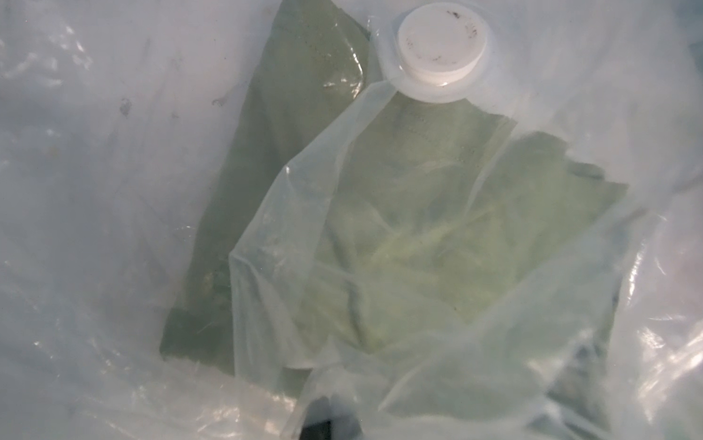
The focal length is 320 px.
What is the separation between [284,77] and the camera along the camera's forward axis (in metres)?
0.167

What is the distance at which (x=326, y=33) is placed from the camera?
177mm

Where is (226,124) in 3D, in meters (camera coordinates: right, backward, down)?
(-0.062, -0.153, -0.045)

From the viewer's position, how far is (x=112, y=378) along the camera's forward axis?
0.124m

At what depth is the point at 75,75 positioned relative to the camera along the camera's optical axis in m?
0.132

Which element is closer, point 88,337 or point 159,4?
point 88,337

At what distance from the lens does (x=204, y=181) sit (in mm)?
146

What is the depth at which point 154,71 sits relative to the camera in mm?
144

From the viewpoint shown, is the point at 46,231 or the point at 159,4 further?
the point at 159,4

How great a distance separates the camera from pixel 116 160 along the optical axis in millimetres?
134

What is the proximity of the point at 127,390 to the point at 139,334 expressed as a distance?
2.0 centimetres

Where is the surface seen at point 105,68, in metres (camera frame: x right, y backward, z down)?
(-0.113, -0.137, -0.065)

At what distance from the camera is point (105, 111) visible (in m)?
0.134

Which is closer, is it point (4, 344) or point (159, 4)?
point (4, 344)

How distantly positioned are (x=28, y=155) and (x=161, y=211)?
55 millimetres

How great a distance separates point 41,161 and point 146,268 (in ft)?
0.194

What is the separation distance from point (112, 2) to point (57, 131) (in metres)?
0.064
